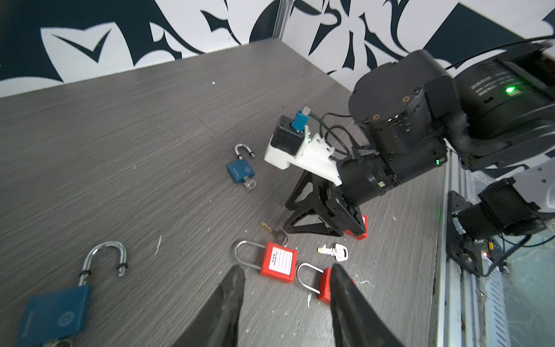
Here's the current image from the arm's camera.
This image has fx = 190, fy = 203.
In a horizontally flipped copy of this photo, which side would the key near (x=280, y=236) be on compared with the shackle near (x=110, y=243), right or left?
Left
Seen from the camera, does reaching the red padlock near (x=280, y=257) from its right put the hand between the shackle and the red padlock?
No
